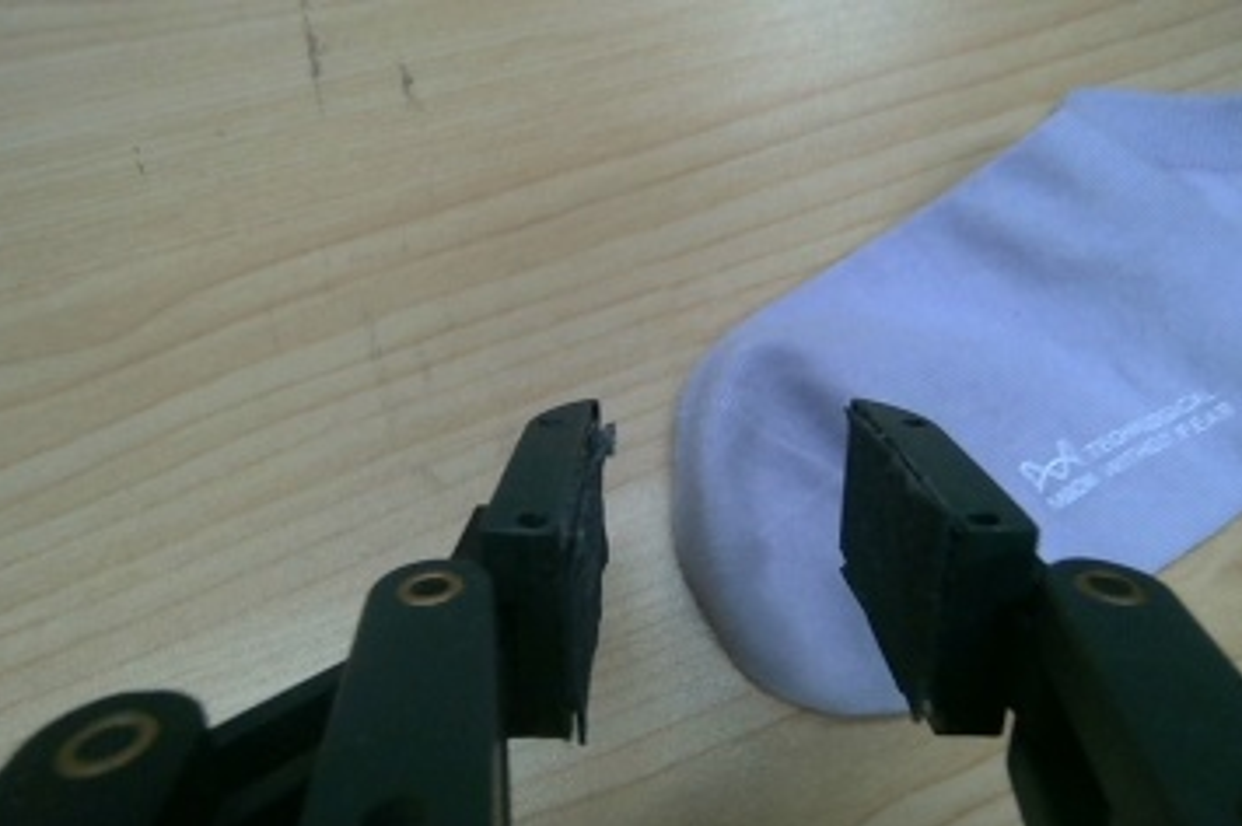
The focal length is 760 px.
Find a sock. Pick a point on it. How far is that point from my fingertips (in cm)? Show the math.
Where the fingertips would meet: at (712, 470), depth ~ 11.4 cm
Sock: at (1117, 309), depth ~ 15.1 cm
Forward = object depth - fingertip depth = 15.1 - 11.4 = 3.7 cm
Right of the fingertips ~ 8.4 cm
Down from the fingertips ~ -3.0 cm
Distance = sqrt(forward**2 + right**2 + down**2) = sqrt(3.7**2 + 8.4**2 + (-3.0)**2) = 9.7 cm
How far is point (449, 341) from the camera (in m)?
0.154
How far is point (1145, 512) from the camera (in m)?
0.138
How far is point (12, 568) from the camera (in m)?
0.135
